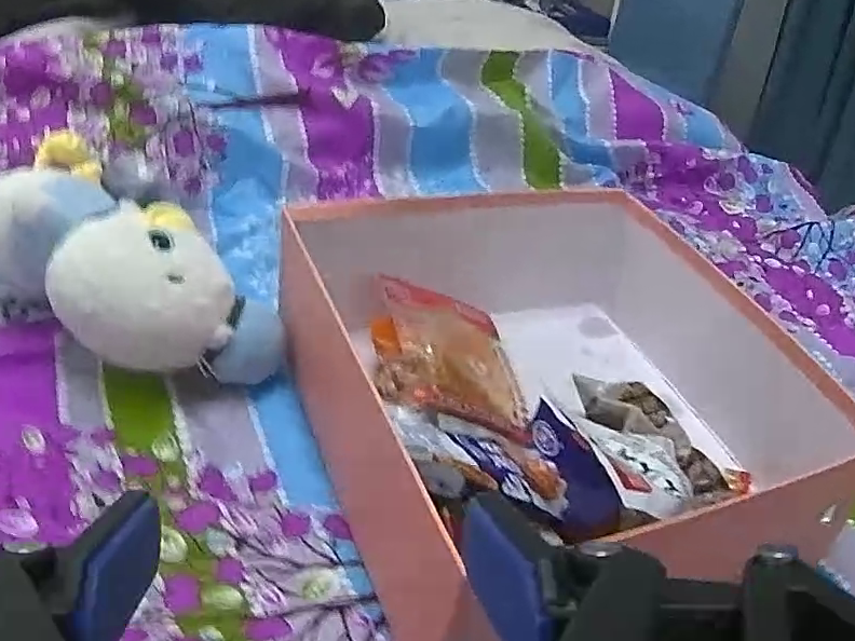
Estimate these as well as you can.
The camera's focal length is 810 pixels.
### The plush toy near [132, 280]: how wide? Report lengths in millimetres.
Roughly 118 millimetres.

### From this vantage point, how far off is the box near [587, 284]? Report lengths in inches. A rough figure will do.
28 inches, roughly.

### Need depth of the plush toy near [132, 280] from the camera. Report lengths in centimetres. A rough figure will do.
52 centimetres or so.

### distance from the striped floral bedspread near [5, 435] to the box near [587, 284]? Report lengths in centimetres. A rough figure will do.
Straight line: 51 centimetres.

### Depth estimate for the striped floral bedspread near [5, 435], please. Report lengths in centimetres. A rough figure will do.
It's roughly 53 centimetres from the lens.

